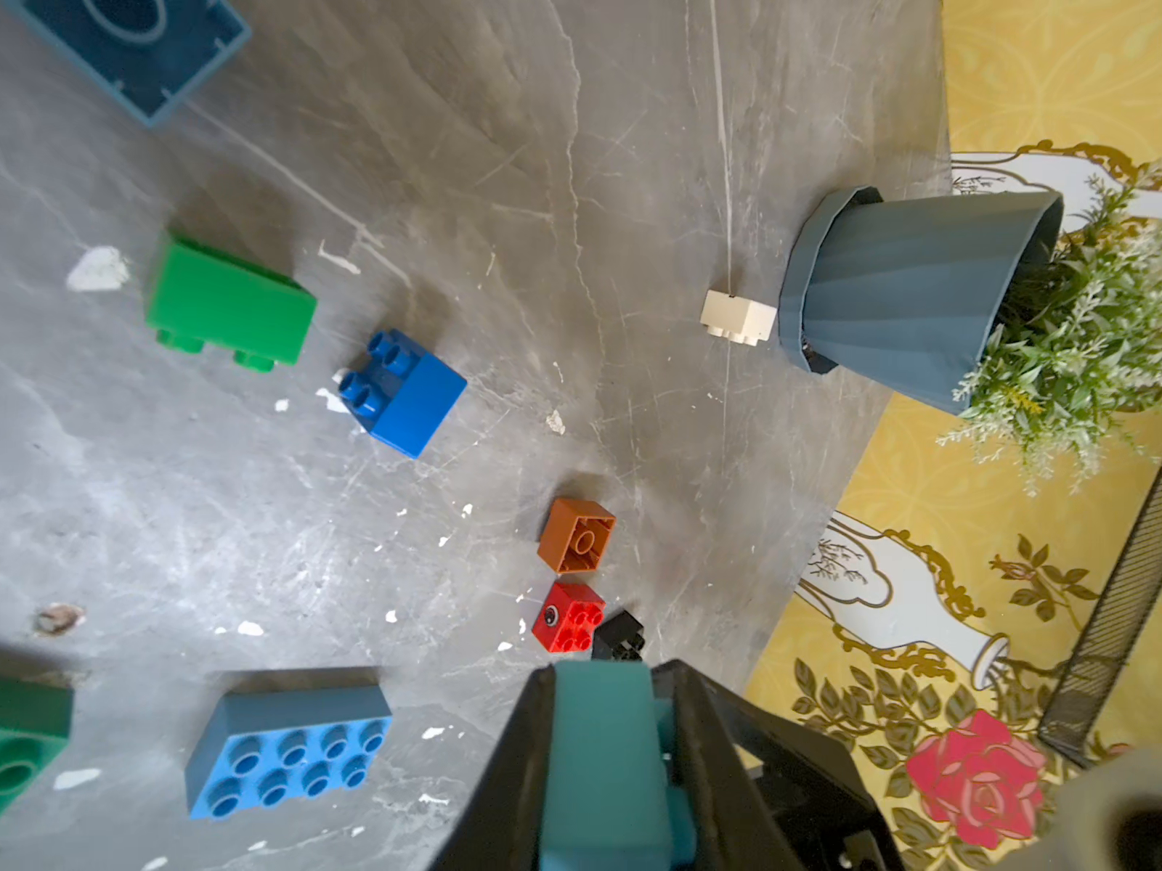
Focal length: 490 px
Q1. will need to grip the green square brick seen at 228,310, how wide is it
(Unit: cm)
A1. 2.1 cm

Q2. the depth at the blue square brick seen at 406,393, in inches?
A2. 6.3 in

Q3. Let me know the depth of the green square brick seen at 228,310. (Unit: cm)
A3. 12.2 cm

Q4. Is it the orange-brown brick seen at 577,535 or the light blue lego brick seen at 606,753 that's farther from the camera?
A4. the orange-brown brick

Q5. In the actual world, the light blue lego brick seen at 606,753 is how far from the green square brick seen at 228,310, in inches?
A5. 5.1 in

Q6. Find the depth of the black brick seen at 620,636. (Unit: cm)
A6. 33.6 cm

